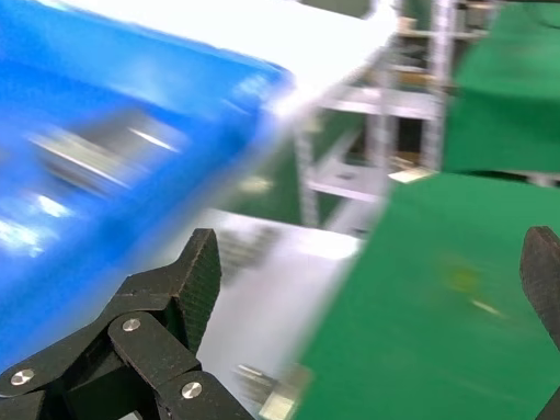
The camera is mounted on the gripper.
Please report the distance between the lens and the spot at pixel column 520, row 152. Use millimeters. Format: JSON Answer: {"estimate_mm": 1207}
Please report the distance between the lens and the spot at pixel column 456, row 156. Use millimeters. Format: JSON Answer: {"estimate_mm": 1275}
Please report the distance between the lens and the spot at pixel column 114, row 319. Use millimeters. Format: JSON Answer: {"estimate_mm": 114}
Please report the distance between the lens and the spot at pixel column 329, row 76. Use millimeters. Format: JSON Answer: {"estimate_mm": 535}
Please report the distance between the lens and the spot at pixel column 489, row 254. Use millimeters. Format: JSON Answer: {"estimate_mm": 644}
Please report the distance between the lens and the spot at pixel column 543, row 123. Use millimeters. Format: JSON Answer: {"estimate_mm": 1146}
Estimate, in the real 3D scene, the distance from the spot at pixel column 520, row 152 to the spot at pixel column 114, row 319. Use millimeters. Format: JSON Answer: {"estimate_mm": 1299}
